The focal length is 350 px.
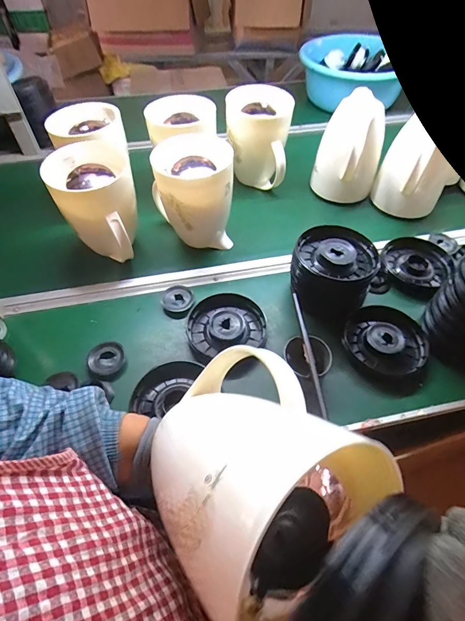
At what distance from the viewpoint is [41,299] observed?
0.65m

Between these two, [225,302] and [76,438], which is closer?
[76,438]

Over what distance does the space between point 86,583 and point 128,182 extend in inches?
22.09

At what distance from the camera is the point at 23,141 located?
843 millimetres

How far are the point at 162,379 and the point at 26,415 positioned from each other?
9.58 inches

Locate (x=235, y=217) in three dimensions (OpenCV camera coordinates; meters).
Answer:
(0.006, -0.211, 0.796)

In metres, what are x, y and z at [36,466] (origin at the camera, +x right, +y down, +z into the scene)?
(-0.134, 0.107, 0.242)

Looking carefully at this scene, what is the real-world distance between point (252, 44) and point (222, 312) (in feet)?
7.28

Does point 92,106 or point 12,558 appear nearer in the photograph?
point 12,558

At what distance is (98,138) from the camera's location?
630 mm

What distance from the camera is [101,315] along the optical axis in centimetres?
64.1

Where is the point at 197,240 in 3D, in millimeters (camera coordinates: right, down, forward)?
(-72, -141, 714)

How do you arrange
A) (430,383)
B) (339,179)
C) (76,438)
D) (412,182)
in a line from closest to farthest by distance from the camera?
(76,438) < (430,383) < (412,182) < (339,179)

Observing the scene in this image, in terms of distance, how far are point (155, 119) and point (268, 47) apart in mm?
1970

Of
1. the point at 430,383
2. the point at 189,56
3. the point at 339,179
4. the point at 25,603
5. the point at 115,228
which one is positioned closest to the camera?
the point at 25,603

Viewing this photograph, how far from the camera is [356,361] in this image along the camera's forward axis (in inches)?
23.73

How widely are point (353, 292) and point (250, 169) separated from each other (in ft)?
1.27

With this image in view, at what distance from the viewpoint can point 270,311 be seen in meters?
0.66

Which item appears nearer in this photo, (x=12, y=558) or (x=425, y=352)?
(x=12, y=558)

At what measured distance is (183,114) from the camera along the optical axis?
740 millimetres

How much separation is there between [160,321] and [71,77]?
1.70 metres

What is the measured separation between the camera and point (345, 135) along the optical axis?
0.74 m

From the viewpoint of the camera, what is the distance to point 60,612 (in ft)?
0.61
